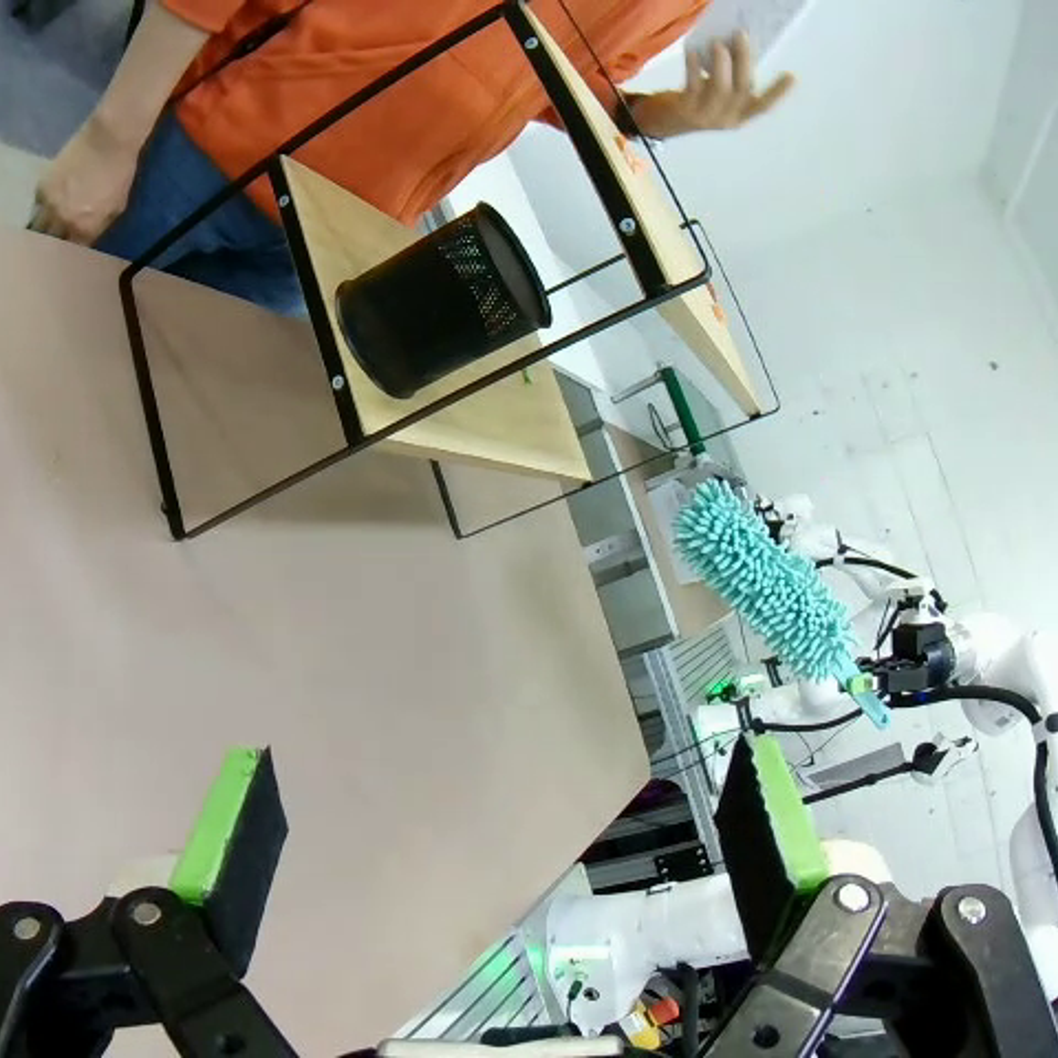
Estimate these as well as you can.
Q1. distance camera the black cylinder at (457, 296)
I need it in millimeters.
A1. 400

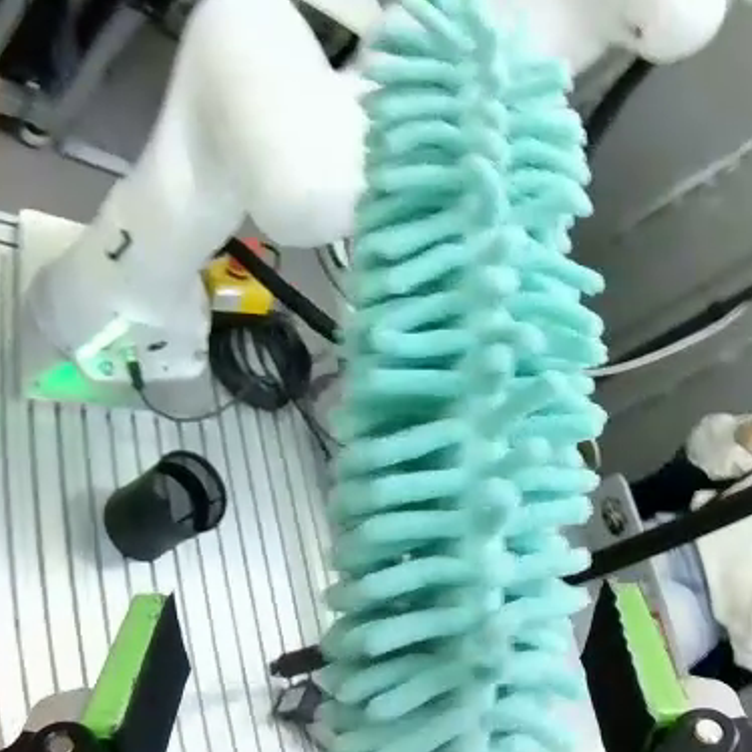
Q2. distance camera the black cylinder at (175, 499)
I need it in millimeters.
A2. 548

